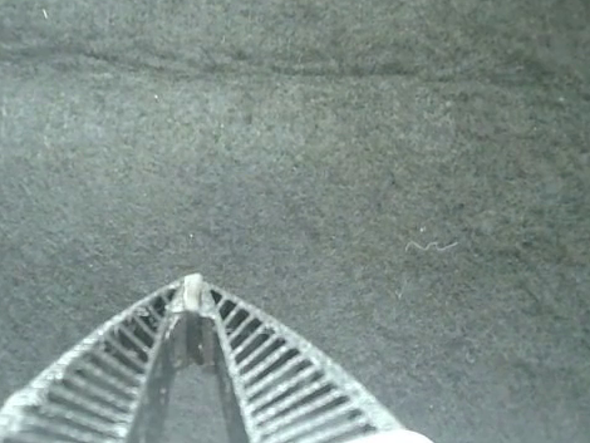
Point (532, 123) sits 19.0 cm from the camera.
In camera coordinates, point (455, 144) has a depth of 18.5 cm.
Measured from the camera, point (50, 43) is 17.4 cm away.
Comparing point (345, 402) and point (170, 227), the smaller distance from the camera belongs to point (345, 402).
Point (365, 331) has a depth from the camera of 16.4 cm.
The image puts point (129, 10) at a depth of 18.1 cm.
